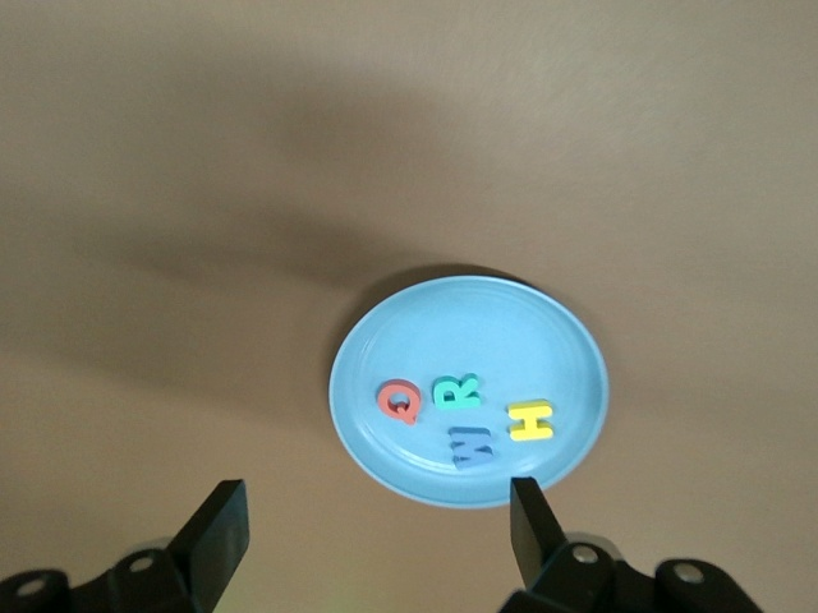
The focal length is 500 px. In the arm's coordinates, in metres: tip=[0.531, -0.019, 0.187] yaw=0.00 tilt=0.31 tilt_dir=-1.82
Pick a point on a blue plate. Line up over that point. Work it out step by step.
Blue plate: pixel (469, 382)
Going straight down, the gripper lands at: (412, 292)
Offset right in the picture ≈ 0.040 m
Offset up in the picture ≈ -0.074 m
Picture right, in the arm's axes = (cos(yaw), sin(yaw)) = (cos(0.00), sin(0.00)) = (1.000, 0.000)
Picture up, in the arm's axes = (-sin(yaw), cos(yaw)) = (0.000, 1.000)
Move = offset right × picture right + offset up × picture up = 0.040 × (1.000, 0.000) + (-0.074) × (0.000, 1.000) = (0.040, -0.074) m
Goal = tip + move = (0.531, -0.019) + (0.040, -0.074) = (0.571, -0.093) m
Length of the move = √(0.040² + (-0.074)²) = 0.084 m
Lined up before the move (within 0.02 m)? 0.084 ≥ 0.02, so no
